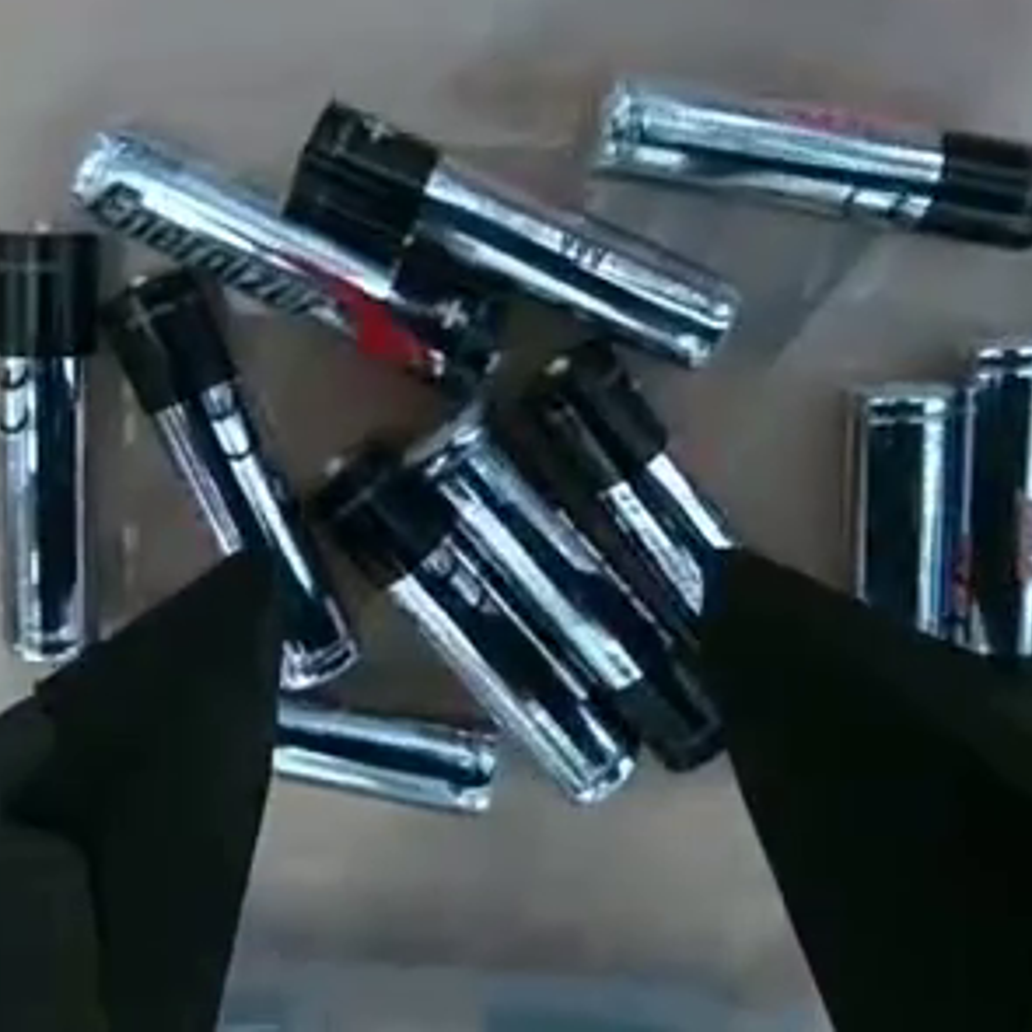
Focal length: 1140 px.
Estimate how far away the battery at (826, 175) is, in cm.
11.8
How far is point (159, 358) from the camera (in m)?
0.12
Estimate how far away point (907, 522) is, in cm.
11.6
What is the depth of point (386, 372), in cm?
12.4
